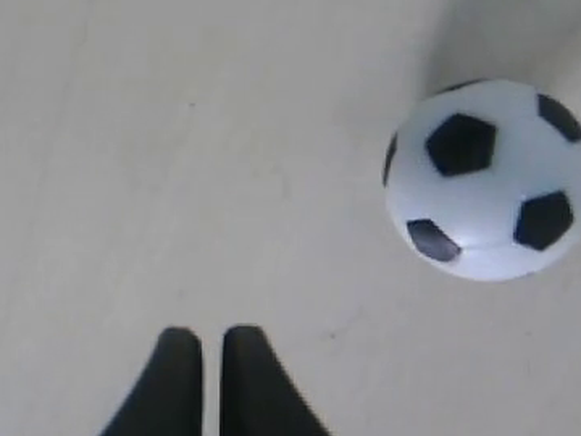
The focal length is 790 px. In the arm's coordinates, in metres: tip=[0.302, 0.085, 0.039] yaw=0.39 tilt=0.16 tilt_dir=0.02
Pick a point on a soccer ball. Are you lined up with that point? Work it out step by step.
Soccer ball: at (491, 167)
Going straight down, the gripper lands at: (184, 247)
Offset right in the picture ≈ 0.046 m
Offset up in the picture ≈ 0.028 m
Picture right, in the arm's axes = (cos(yaw), sin(yaw)) = (cos(0.39), sin(0.39)) = (0.925, 0.380)
Picture up, in the arm's axes = (-sin(yaw), cos(yaw)) = (-0.380, 0.925)
Move = offset right × picture right + offset up × picture up = 0.046 × (0.925, 0.380) + 0.028 × (-0.380, 0.925) = (0.032, 0.043) m
New position = tip + move = (0.302, 0.085) + (0.032, 0.043) = (0.334, 0.128) m
Length of the move = √(0.032² + 0.043²) = 0.054 m
Lined up (within 0.02 m)? 0.054 ≥ 0.02, so no
